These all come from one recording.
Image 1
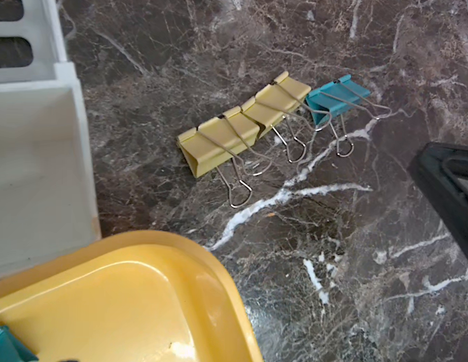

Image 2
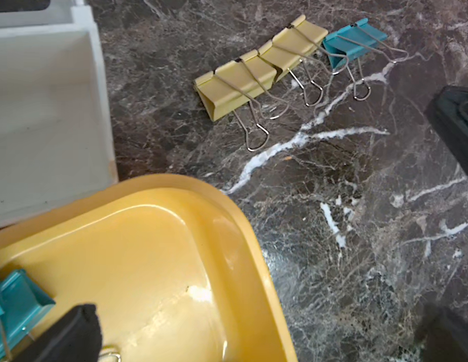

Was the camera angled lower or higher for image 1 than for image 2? Higher.
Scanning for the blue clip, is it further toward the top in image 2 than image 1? Yes.
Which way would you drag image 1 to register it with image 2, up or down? Up.
